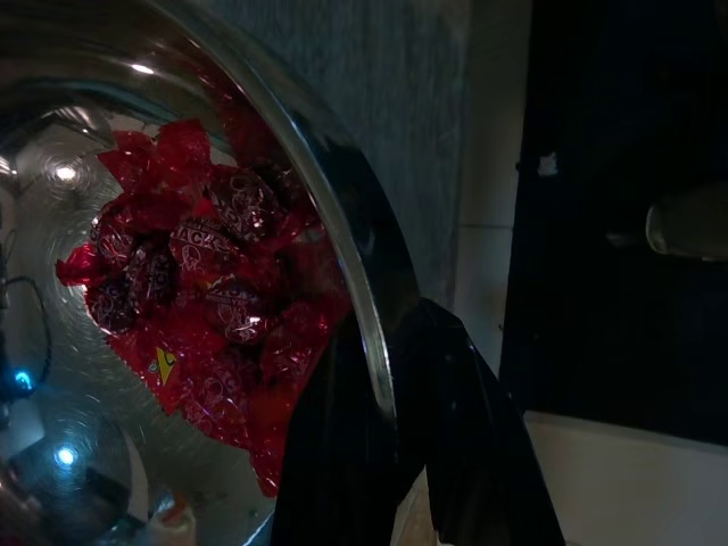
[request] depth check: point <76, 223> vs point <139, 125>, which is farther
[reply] point <76, 223>
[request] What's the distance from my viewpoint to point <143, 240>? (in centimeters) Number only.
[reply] 16.3
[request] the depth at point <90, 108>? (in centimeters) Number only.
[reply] 14.6
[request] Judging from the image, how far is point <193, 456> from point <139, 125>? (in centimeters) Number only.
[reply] 10.9
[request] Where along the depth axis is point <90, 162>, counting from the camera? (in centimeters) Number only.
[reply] 15.3
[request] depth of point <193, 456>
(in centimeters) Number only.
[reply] 15.5
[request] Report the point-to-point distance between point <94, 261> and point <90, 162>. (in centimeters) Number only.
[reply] 3.6
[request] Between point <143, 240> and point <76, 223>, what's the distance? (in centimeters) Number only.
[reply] 2.9
